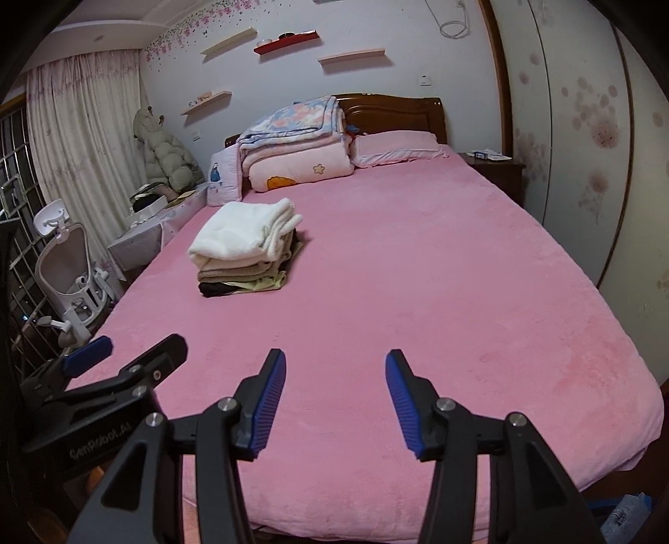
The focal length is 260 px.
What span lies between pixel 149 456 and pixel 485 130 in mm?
2404

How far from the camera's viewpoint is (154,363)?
0.099 meters

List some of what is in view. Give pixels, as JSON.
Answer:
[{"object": "white chair", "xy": [69, 272]}]

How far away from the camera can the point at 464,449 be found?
0.060 m

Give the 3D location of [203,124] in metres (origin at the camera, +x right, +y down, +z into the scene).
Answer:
(-1.184, -1.450, 1.728)

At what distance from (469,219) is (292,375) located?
71.7 cm

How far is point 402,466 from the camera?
259 millimetres

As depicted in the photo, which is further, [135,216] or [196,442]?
[135,216]

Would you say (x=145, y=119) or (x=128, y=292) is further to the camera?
(x=145, y=119)

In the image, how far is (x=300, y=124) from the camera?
122.5 cm

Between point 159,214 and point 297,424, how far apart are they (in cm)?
168.5

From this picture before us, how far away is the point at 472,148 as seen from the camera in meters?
1.679

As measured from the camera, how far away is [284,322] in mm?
531

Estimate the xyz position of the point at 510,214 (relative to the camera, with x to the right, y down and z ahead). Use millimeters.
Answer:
(618, -253, 722)

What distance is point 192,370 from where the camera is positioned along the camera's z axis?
46.5cm

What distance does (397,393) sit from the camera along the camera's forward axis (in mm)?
105

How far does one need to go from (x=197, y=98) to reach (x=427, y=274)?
2.335 meters

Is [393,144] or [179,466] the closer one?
[179,466]
